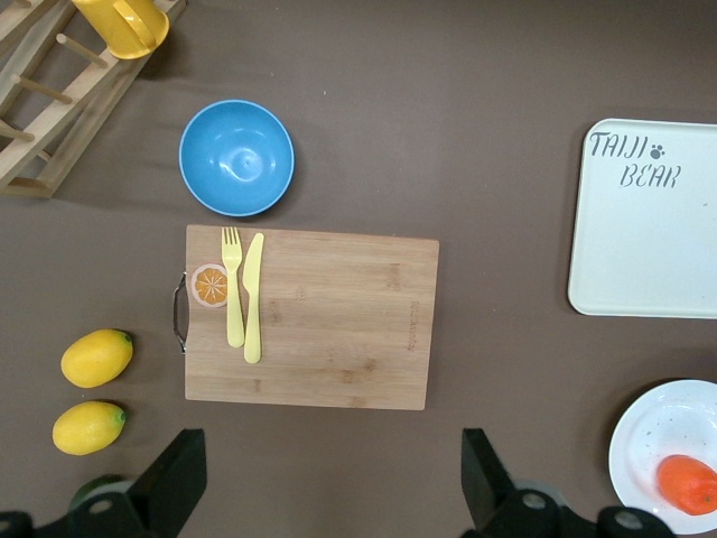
**Question:** Looking at the image, how far left or right of the fingertips is the orange at (207, 285)? (Unit: cm)
**Answer:** 19.3 cm left.

**Question:** how far away is the cutting board at (347, 299) from the camera in this shot
(Unit: cm)
**Answer:** Approximately 58.1 cm.

**Question:** how far do I still have to push forward to be even with the orange at (207, 285)
(Unit: cm)
**Answer:** Approximately 40.6 cm.

